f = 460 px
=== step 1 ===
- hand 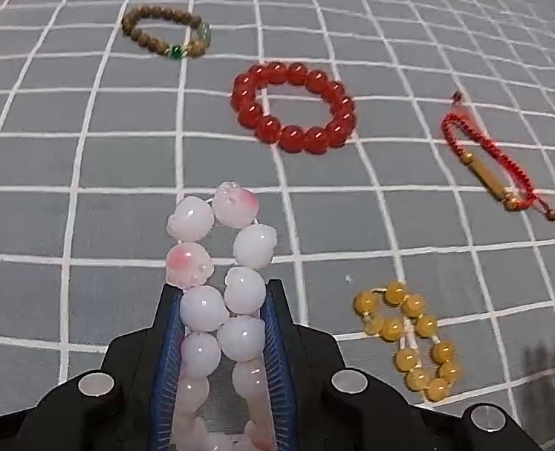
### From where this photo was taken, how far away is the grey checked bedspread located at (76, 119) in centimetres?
Approximately 22.0 cm.

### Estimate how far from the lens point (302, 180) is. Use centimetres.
Approximately 22.6 cm.

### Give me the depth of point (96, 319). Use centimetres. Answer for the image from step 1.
Approximately 16.9 cm.

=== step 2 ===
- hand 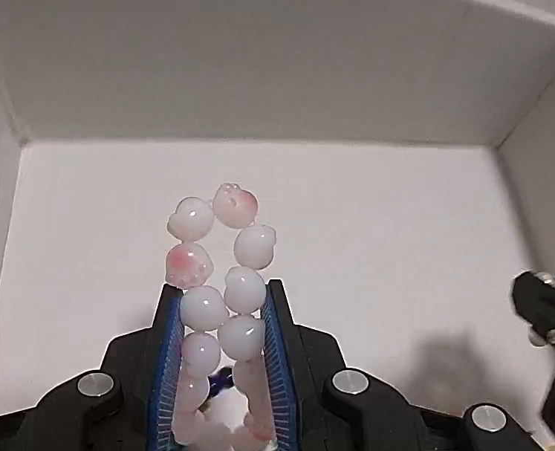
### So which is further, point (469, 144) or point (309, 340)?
Point (469, 144).

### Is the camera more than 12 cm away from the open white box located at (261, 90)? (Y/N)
Y.

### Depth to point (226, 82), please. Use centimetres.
Approximately 22.0 cm.

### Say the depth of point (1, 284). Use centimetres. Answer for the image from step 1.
Approximately 16.5 cm.

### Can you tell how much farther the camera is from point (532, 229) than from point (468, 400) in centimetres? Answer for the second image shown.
Approximately 5.7 cm.

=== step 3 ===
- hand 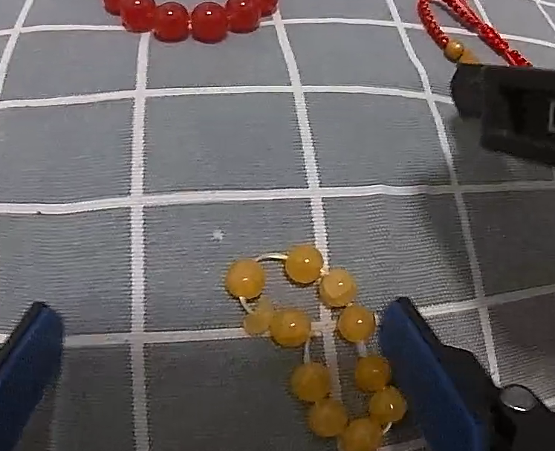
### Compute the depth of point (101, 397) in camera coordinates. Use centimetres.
Approximately 10.0 cm.

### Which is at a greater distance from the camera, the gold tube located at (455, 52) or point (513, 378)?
The gold tube located at (455, 52).

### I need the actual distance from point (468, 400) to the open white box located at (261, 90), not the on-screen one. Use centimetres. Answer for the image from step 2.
Approximately 19.9 cm.

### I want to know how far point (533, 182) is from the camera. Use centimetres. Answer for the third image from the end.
Approximately 26.6 cm.

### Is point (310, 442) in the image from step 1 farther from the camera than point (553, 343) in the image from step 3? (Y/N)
N.

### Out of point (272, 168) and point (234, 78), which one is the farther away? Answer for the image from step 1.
Point (234, 78).

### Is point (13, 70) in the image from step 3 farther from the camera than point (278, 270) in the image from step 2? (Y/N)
N.

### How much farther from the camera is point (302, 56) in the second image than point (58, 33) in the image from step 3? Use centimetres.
7.1 cm.

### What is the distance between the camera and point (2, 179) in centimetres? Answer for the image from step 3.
Approximately 11.5 cm.

